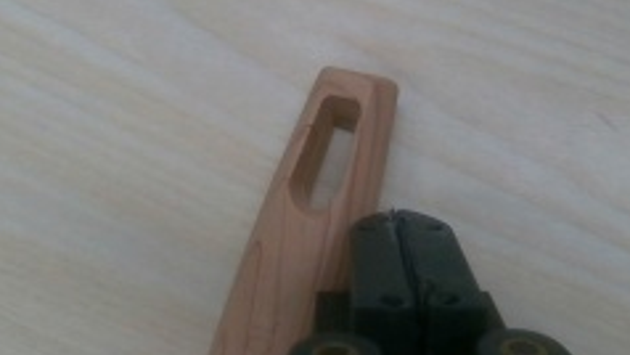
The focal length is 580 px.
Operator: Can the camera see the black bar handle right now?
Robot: Nope.
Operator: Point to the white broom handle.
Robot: The camera can't see the white broom handle from here.
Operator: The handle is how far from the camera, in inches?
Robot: 3.6 inches.
